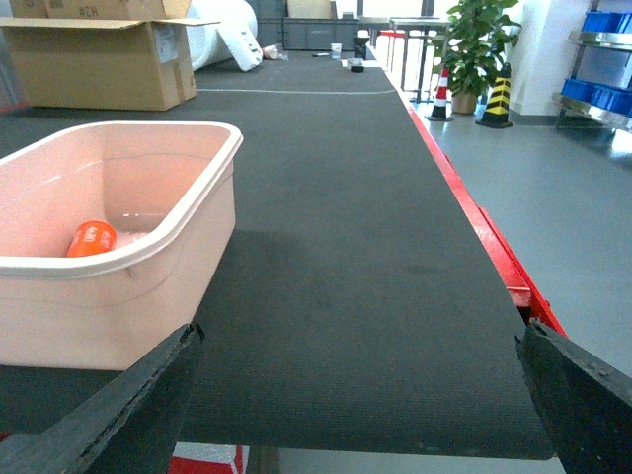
Determine whether pixel column 19, row 183 or pixel column 417, row 436 is closer to the camera.
=> Pixel column 417, row 436.
Determine whether the box wall at column 149, row 286 or the capacitor at column 92, row 238 is closer to the camera.
=> The box wall.
Determine whether pixel column 128, row 452 or pixel column 325, row 167 is closer to the camera.
=> Pixel column 128, row 452.
